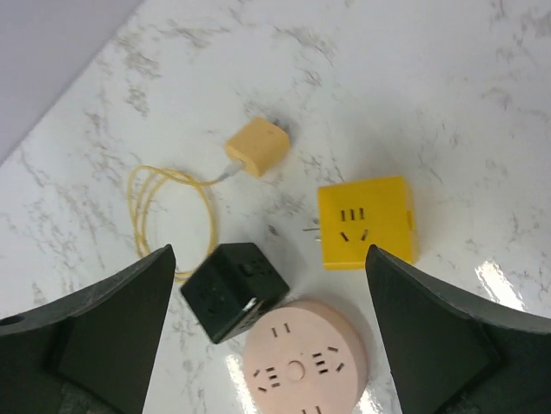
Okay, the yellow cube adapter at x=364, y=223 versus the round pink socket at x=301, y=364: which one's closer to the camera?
The yellow cube adapter is nearer the lens.
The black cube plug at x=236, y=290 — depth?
26.3 cm or so.
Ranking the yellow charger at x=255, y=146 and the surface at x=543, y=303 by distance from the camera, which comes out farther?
The yellow charger at x=255, y=146, it's more distant.
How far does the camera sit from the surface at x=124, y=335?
Somewhere near 9.9 cm.
